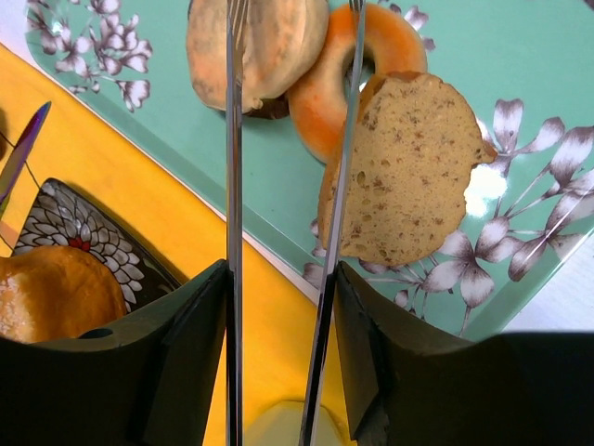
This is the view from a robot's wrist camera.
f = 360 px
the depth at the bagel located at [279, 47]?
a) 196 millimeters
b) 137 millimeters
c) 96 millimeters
a)
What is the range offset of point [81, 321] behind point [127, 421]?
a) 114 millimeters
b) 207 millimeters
b)
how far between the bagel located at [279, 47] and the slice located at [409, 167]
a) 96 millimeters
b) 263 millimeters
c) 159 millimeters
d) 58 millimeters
a)
